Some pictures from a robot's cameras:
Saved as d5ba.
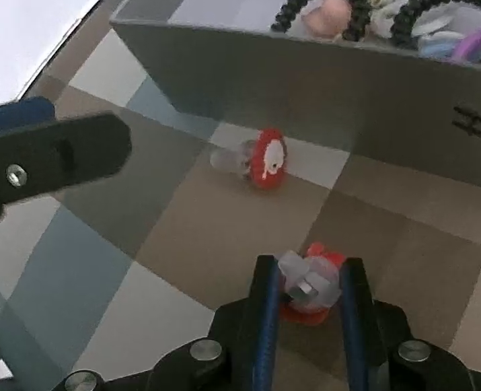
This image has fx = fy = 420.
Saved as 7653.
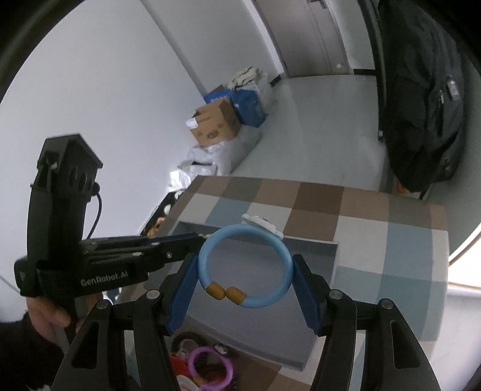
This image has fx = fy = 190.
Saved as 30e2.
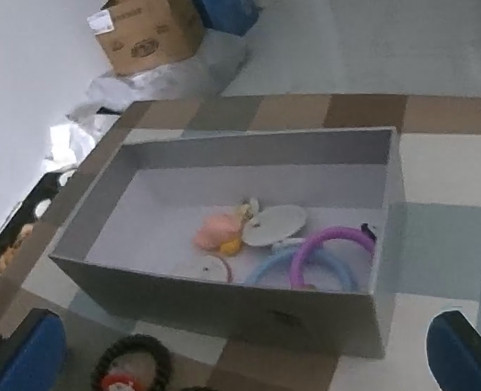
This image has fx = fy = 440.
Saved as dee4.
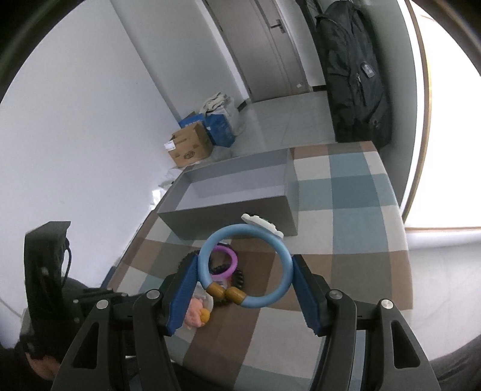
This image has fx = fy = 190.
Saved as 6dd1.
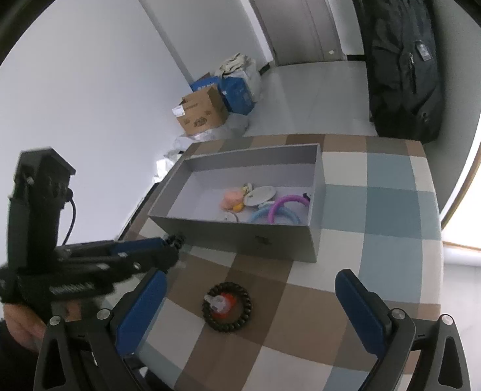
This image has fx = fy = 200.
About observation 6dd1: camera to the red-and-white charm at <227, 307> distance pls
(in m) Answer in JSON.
{"answer_m": 0.167}
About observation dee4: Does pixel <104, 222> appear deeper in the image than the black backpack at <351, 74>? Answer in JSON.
{"answer": true}
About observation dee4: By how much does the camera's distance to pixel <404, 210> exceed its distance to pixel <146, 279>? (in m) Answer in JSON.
{"answer_m": 0.114}
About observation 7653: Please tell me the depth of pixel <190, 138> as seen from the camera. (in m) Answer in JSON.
{"answer_m": 1.146}
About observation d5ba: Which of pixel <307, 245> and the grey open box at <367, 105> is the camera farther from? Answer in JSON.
{"answer": "pixel <307, 245>"}
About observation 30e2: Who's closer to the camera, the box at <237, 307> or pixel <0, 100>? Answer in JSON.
{"answer": "box at <237, 307>"}
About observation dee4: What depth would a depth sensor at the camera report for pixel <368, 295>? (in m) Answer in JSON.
{"answer_m": 0.127}
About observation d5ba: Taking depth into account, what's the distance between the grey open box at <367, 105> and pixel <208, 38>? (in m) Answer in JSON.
{"answer_m": 0.057}
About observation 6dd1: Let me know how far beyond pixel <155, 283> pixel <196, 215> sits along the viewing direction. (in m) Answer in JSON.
{"answer_m": 0.187}
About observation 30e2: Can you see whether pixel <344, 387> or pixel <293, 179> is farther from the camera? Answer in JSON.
{"answer": "pixel <293, 179>"}
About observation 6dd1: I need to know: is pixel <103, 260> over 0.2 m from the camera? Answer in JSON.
{"answer": false}
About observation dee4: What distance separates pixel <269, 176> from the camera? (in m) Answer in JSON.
{"answer_m": 0.269}
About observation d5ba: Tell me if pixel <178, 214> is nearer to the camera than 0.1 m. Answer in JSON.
{"answer": false}
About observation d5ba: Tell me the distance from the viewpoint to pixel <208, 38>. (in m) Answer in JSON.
{"answer_m": 0.131}
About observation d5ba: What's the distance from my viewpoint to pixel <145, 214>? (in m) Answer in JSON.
{"answer_m": 0.184}
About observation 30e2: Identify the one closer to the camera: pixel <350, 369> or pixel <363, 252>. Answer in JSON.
{"answer": "pixel <350, 369>"}
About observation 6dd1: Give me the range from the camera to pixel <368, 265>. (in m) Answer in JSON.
{"answer_m": 0.145}
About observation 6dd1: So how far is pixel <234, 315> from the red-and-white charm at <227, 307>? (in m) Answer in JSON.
{"answer_m": 0.012}
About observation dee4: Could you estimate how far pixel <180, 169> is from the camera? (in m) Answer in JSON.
{"answer_m": 1.186}
